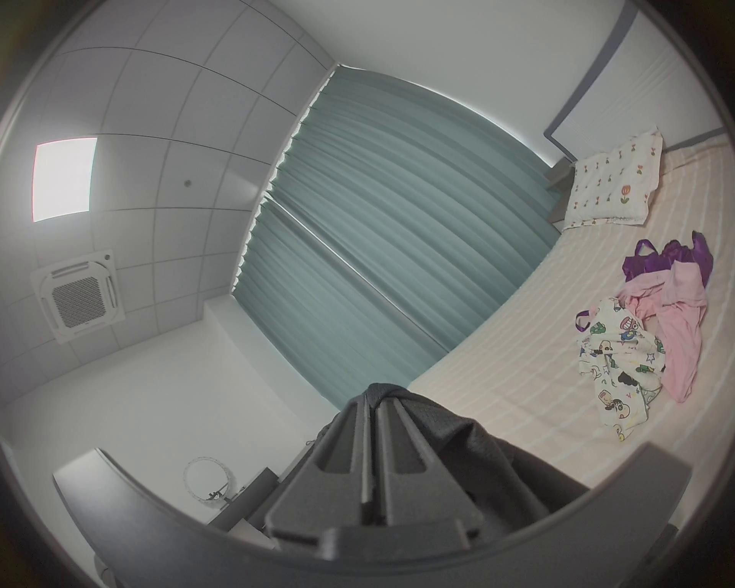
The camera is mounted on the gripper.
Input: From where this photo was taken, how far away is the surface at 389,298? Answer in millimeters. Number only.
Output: 1756
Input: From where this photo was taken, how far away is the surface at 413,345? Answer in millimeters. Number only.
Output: 1781
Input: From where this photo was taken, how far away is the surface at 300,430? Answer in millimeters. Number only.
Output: 2060
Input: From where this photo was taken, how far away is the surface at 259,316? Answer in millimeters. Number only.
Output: 2573
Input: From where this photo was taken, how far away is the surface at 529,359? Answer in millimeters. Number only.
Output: 567
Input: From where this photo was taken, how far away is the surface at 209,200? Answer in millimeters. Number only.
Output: 1564
